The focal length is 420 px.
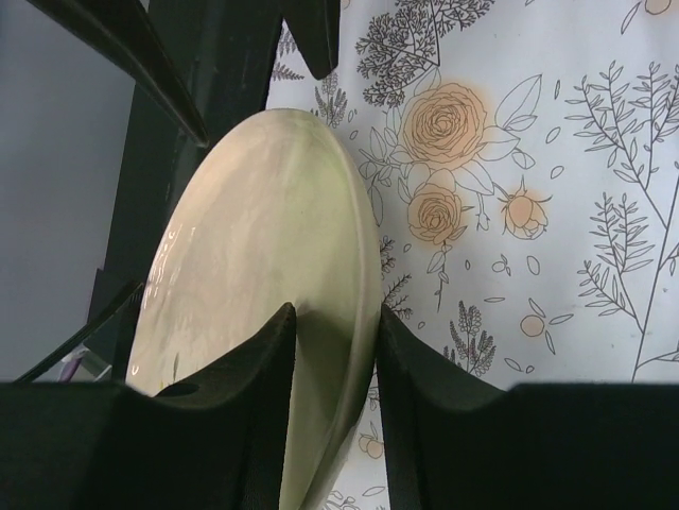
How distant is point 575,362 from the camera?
0.168 meters

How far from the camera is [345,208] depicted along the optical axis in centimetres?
14.4

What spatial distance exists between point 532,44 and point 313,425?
0.176 metres

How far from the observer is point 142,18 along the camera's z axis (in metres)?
0.097

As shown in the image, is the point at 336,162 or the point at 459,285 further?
the point at 459,285

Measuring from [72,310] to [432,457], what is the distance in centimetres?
36.2

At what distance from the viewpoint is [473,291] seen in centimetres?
18.7

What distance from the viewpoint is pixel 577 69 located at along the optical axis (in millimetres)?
168

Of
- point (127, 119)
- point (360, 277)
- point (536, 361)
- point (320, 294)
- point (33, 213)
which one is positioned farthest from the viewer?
point (33, 213)

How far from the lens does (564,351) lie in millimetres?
170

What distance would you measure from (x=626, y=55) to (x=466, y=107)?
0.062m

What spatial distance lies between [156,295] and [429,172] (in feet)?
0.604

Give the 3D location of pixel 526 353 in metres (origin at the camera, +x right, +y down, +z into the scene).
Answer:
(0.080, 0.040, 0.176)

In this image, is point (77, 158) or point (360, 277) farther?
point (77, 158)

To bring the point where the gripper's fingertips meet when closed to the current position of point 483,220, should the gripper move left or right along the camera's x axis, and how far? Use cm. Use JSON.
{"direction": "right", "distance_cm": 6.5}

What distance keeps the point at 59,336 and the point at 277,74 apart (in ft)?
0.931

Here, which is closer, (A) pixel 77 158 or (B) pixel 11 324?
(A) pixel 77 158

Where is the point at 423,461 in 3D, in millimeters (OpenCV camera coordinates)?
(14, 33, 68)

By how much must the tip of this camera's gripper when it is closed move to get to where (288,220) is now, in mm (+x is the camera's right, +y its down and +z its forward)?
(-20, -36, 26)

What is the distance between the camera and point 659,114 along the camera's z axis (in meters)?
0.155

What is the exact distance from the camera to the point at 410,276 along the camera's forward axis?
0.201m

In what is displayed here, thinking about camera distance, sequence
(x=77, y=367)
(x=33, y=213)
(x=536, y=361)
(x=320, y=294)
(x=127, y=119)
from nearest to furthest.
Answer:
(x=320, y=294) → (x=536, y=361) → (x=127, y=119) → (x=77, y=367) → (x=33, y=213)

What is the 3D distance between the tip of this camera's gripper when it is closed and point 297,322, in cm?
1.5

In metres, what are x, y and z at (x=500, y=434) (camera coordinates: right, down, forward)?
(0.017, 0.018, 0.044)

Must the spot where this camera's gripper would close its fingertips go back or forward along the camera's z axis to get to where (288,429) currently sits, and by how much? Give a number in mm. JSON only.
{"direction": "back", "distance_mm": 21}

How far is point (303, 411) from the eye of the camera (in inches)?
5.35

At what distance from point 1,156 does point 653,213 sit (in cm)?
51.3
